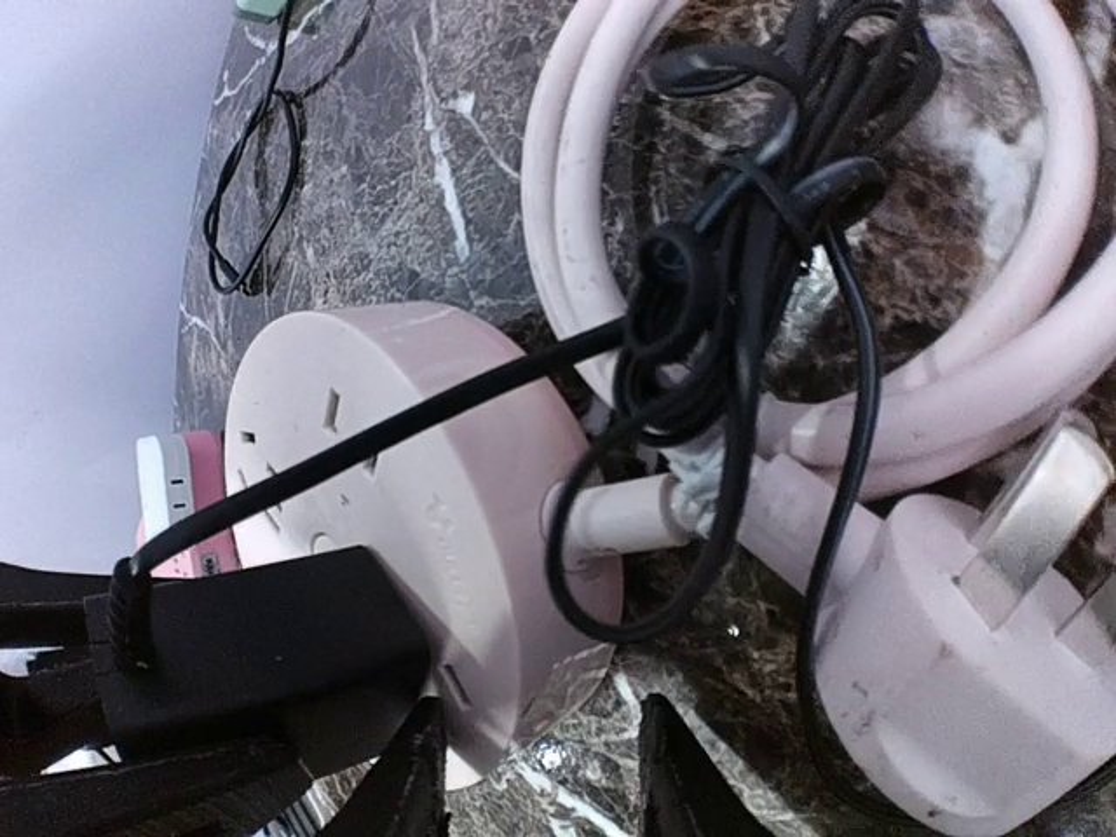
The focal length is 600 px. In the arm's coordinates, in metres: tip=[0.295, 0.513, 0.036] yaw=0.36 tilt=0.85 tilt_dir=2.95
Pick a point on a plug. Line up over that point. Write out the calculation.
Plug: at (966, 663)
Spot straight below the gripper: (543, 723)
Offset right in the picture ≈ 0.064 m
Offset up in the picture ≈ 0.034 m
Picture right, in the arm's axes = (cos(yaw), sin(yaw)) = (cos(0.36), sin(0.36)) = (0.936, 0.352)
Picture up, in the arm's axes = (-sin(yaw), cos(yaw)) = (-0.352, 0.936)
Move = offset right × picture right + offset up × picture up = 0.064 × (0.936, 0.352) + 0.034 × (-0.352, 0.936) = (0.048, 0.054) m
Target = tip + move = (0.295, 0.513) + (0.048, 0.054) = (0.343, 0.567) m
Distance to move = √(0.048² + 0.054²) = 0.072 m
Lined up already (within 0.02 m)? 0.072 ≥ 0.02, so no
